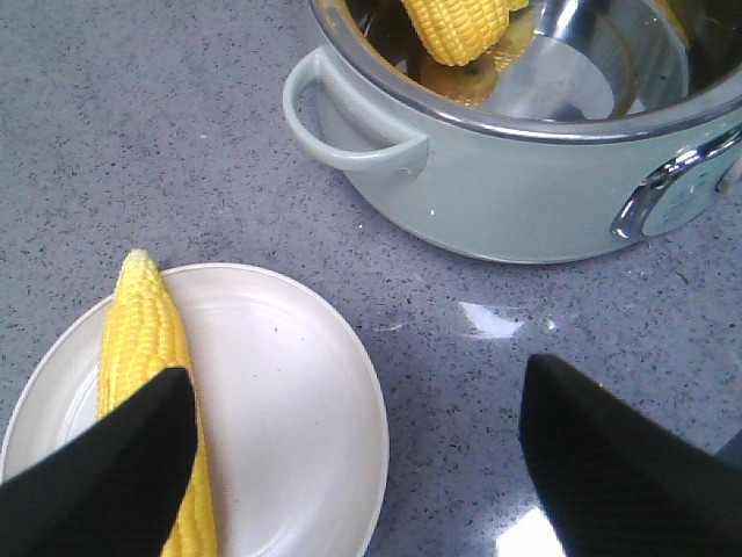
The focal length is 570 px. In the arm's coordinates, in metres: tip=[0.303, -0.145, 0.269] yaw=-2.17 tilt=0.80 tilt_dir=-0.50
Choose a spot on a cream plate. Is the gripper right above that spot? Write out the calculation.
Cream plate: pixel (302, 395)
Where the gripper would land: (381, 462)
Error right in the picture ≈ -0.044 m
Error up in the picture ≈ 0.036 m
Picture right, in the arm's axes = (cos(yaw), sin(yaw)) = (cos(-2.17), sin(-2.17)) = (-0.564, -0.826)
Picture up, in the arm's axes = (-sin(yaw), cos(yaw)) = (0.826, -0.564)
Move = error right * picture right + error up * picture up = -0.044 * (-0.564, -0.826) + 0.036 * (0.826, -0.564) = (0.055, 0.016) m
Goal = tip + move = (0.303, -0.145) + (0.055, 0.016) = (0.358, -0.129) m
Length of the move = sqrt(0.055^2 + 0.016^2) = 0.057 m
Lined up (within 0.02 m)? 0.057 >= 0.02, so no
